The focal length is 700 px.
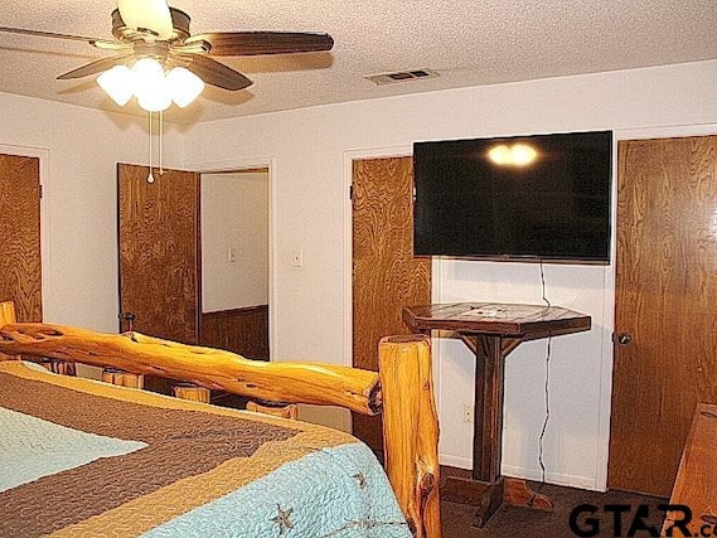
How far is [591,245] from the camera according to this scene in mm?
3423

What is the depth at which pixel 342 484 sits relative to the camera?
161 cm

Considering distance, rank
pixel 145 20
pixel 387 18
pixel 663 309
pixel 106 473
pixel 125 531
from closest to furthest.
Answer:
pixel 125 531 < pixel 106 473 < pixel 145 20 < pixel 387 18 < pixel 663 309

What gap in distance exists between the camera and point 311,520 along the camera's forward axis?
1508mm

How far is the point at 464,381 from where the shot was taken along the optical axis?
411cm

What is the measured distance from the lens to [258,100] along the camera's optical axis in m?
4.28

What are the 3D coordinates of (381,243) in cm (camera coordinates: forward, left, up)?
(435, -14, 16)

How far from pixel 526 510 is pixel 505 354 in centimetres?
80

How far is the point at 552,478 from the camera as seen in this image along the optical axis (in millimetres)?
3881

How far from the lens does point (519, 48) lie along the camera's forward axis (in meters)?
3.13

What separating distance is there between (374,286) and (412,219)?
20.4 inches

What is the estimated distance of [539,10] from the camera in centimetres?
260

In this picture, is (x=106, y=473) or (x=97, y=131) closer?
(x=106, y=473)

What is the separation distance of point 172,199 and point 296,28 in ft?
7.79

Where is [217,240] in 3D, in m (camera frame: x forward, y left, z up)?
(5.48, 1.11, 0.23)

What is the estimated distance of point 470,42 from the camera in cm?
303

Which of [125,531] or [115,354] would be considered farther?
[115,354]

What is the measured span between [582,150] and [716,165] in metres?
0.67

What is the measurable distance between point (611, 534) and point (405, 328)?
163 cm

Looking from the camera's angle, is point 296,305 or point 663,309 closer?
point 663,309

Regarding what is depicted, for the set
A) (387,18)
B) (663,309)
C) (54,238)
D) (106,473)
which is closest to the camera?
(106,473)

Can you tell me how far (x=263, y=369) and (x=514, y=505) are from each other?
85.1 inches

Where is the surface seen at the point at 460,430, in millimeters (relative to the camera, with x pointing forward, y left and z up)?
(4150, -604, -956)
